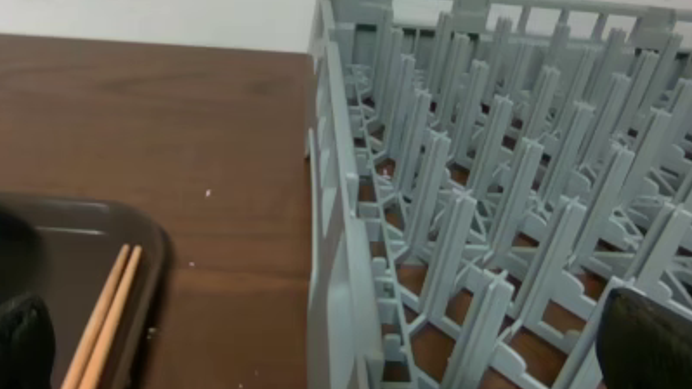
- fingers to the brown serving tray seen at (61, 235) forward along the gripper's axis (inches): 8.4
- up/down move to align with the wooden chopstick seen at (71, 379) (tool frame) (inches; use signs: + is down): 5.3
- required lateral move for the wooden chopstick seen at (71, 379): left
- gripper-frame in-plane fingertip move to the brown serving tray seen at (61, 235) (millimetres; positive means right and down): [-154, 126]
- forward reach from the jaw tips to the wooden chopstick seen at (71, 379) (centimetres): 11.1
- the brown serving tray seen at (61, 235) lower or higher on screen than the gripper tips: higher
